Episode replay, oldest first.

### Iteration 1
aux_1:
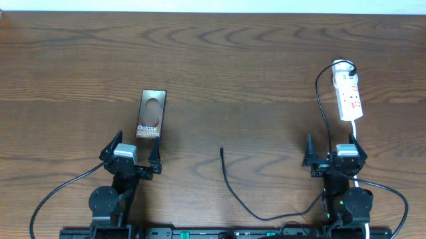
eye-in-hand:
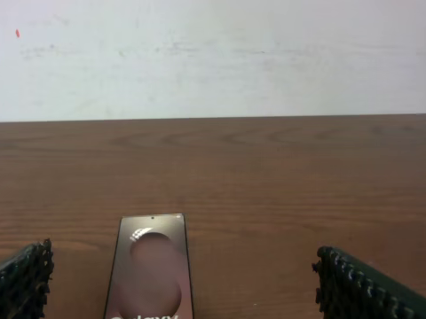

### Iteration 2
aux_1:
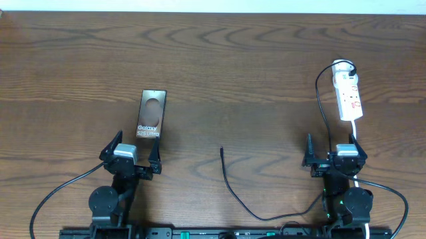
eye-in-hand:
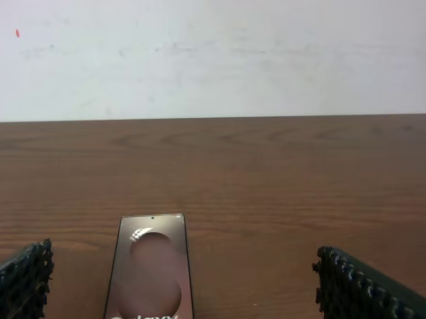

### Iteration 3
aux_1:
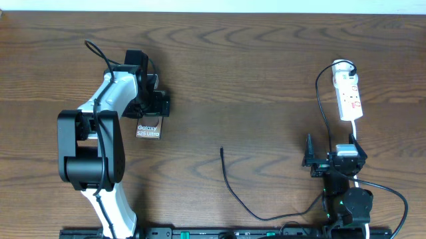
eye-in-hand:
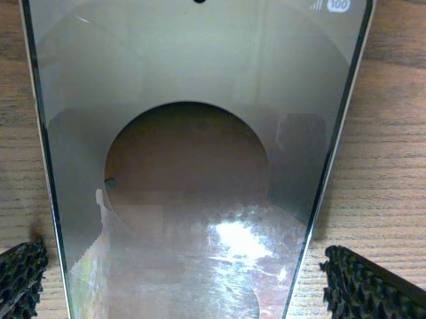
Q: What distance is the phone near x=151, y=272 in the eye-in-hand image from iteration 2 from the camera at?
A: 28.6 cm
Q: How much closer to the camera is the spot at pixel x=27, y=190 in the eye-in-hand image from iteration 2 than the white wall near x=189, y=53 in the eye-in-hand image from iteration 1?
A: 19.3 cm
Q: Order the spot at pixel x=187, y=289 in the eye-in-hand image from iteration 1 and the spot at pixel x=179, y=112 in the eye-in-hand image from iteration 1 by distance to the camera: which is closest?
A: The spot at pixel x=187, y=289 in the eye-in-hand image from iteration 1
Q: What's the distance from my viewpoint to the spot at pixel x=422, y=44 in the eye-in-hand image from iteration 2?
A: 67.4 cm
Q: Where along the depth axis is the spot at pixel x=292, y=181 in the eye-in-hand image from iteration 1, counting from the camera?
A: 44.6 cm
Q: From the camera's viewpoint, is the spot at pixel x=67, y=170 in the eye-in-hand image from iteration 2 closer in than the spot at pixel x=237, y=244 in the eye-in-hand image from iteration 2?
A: No
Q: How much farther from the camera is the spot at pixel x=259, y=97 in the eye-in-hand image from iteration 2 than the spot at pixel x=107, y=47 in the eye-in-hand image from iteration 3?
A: 58.0 cm
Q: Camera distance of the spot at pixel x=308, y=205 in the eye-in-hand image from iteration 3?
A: 9.6 cm
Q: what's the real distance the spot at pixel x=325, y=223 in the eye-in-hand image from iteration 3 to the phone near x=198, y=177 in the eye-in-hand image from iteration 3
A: 4.9 cm
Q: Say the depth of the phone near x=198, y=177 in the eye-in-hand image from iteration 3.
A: 8.6 cm
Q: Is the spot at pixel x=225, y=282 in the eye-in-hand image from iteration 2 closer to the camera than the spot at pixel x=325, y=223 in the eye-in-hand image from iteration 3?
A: No
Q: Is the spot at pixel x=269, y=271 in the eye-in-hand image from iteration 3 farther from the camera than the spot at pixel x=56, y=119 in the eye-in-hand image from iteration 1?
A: No
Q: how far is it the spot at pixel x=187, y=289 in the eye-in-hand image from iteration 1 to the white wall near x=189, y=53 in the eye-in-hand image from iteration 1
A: 44.4 cm
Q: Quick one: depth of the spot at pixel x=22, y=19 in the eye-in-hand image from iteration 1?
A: 47.2 cm
